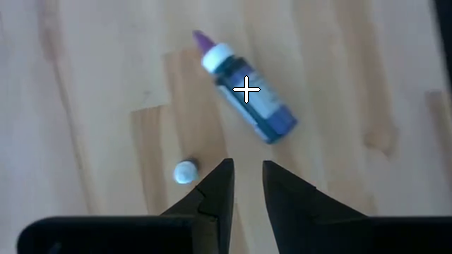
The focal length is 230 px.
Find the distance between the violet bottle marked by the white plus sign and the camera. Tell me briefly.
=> 19.0 centimeters from the camera.
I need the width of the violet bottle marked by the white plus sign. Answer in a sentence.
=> I'd put it at 3.5 centimeters.
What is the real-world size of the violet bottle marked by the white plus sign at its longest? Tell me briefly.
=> Best guess, 12.7 centimeters.
